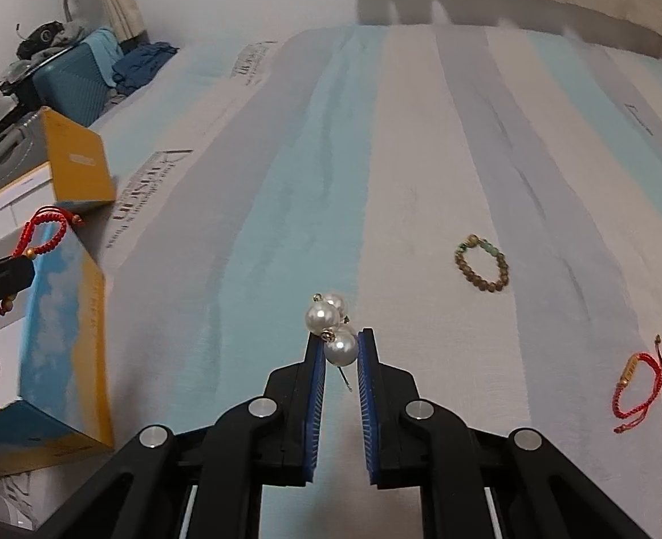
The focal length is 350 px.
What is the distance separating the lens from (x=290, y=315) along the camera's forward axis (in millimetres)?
315

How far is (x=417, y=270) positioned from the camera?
0.331 m

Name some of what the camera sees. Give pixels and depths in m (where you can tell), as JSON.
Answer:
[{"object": "pearl earring", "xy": [332, 330], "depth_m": 0.114}, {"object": "box", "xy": [61, 339], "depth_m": 0.236}, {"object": "brown bead bracelet", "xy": [482, 264]}, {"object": "striped bedsheet", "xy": [392, 168], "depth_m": 0.455}]

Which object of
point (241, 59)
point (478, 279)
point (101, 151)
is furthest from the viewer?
point (241, 59)

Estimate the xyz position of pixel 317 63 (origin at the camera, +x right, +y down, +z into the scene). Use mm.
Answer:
(-38, -519, 778)

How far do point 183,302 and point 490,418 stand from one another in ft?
0.994

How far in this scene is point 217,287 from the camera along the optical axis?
34.8cm

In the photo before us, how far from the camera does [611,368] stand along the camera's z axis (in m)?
0.227

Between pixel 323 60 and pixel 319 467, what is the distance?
34.46 inches

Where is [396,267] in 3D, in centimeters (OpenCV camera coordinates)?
(6.3, -0.2, 33.7)

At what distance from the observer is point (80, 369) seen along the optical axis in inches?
9.82

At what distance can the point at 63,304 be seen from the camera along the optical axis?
10.17 inches

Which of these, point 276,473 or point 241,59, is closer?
point 276,473

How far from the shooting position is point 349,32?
89.5 centimetres

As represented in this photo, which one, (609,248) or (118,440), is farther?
(609,248)

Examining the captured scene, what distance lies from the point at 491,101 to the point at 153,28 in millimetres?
1229

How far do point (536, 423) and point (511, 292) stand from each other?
0.126 meters

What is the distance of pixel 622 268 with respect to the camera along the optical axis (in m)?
0.289
